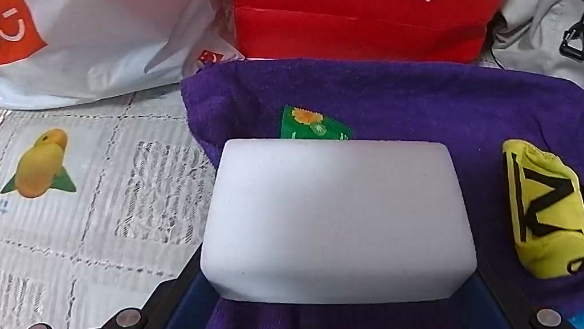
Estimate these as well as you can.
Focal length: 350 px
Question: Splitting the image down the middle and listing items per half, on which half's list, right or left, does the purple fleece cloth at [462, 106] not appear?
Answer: left

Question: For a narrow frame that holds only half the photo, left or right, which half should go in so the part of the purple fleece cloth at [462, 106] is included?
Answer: right

